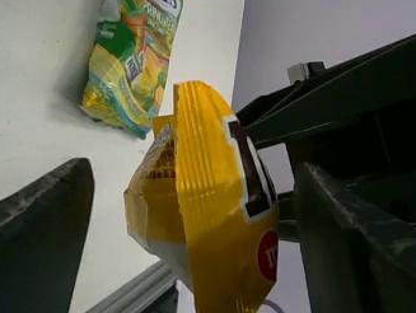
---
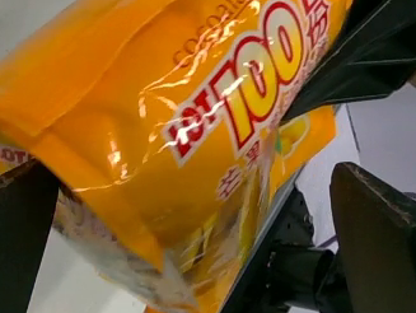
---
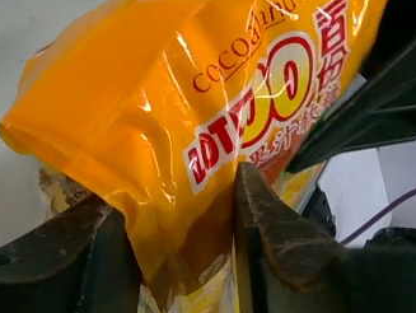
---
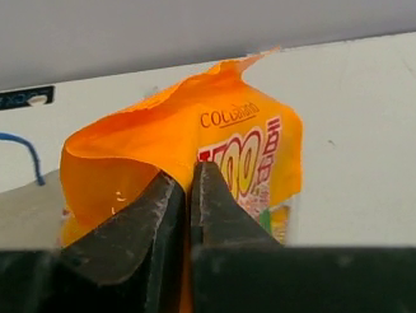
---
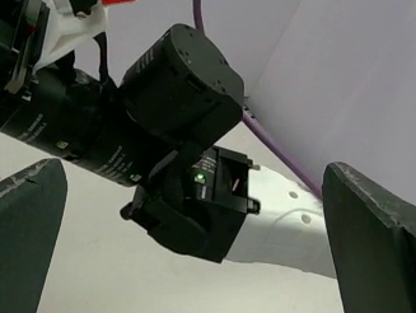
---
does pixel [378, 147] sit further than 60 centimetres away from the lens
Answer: Yes.
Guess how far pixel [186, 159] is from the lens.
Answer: 32.5 centimetres.
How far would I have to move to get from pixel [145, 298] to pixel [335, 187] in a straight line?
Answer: 61.0 centimetres.
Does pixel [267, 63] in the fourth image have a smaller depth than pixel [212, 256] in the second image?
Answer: No.
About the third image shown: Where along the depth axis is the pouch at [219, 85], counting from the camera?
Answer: 13.0 centimetres.
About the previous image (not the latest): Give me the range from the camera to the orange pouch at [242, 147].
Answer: 17.1 centimetres.
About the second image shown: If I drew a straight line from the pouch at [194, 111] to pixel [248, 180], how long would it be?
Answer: 3.6 centimetres.
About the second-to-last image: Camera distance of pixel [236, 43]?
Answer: 74.5 centimetres.
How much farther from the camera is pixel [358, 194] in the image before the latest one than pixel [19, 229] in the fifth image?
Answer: 51.8 centimetres.
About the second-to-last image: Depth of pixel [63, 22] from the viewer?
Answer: 67.0 centimetres.
